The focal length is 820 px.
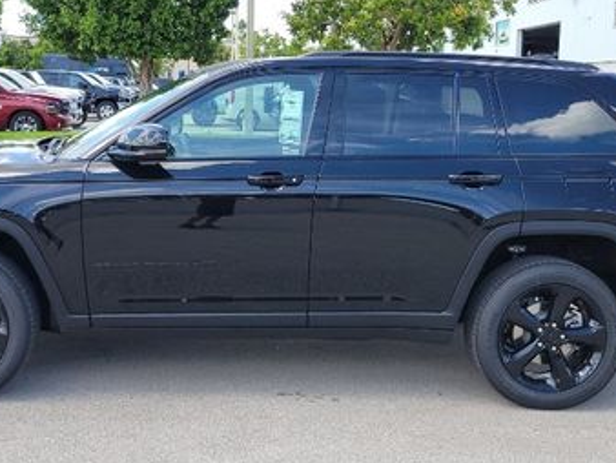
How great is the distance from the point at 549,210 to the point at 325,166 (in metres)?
1.15

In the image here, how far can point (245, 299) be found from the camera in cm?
420

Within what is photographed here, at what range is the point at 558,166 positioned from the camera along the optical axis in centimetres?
428

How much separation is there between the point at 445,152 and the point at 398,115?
0.31 metres

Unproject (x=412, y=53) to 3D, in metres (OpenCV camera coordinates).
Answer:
(0.57, -0.97, 4.45)

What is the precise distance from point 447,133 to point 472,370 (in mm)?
1481

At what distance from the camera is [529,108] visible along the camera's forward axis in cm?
434

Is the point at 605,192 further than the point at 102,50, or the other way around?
the point at 102,50

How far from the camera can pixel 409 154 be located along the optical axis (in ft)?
13.9

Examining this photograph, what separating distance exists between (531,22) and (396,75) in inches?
1280

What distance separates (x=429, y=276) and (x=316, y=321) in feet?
2.03

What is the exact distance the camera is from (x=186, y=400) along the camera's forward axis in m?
4.28

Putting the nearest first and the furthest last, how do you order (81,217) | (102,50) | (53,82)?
(81,217)
(102,50)
(53,82)

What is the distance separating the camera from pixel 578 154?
14.2ft

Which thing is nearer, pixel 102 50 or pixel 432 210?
pixel 432 210

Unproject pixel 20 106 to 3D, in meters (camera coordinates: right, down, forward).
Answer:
(-6.94, -3.01, 19.42)

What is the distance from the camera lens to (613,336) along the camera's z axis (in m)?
4.34

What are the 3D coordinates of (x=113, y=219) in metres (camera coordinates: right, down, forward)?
(-0.96, -0.06, 4.04)

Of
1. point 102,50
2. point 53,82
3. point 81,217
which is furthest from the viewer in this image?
point 53,82

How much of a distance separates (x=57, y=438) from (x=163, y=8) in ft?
61.8

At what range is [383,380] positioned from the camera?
4.71 meters

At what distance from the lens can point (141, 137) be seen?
386 centimetres

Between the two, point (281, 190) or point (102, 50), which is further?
point (102, 50)
